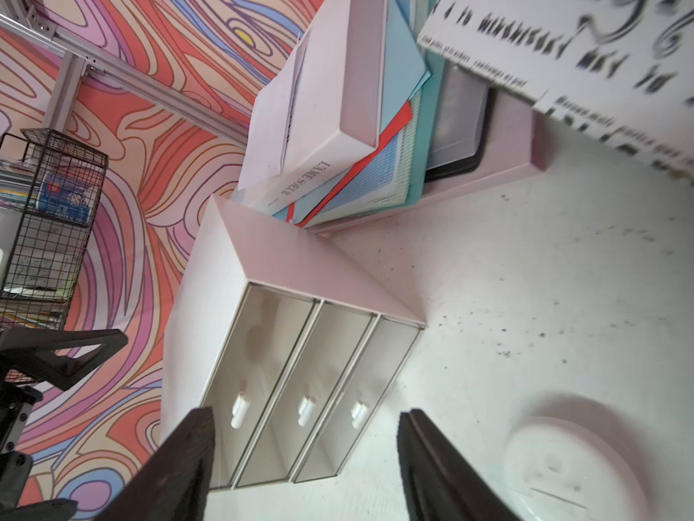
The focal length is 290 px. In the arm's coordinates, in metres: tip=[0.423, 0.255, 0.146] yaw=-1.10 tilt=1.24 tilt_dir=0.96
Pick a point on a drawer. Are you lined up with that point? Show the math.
Drawer: at (393, 335)
Going straight down, the gripper lands at: (504, 433)
Error right in the picture ≈ -0.046 m
Error up in the picture ≈ 0.058 m
Picture right, in the arm's axes = (cos(yaw), sin(yaw)) = (cos(-1.10), sin(-1.10)) = (0.454, -0.891)
Picture up, in the arm's axes = (-sin(yaw), cos(yaw)) = (0.891, 0.454)
Move = error right · picture right + error up · picture up = -0.046 · (0.454, -0.891) + 0.058 · (0.891, 0.454) = (0.031, 0.067) m
Target = tip + move = (0.423, 0.255) + (0.031, 0.067) = (0.454, 0.322) m
Length of the move = √(0.031² + 0.067²) = 0.074 m
Lined up (within 0.02 m)? 0.074 ≥ 0.02, so no
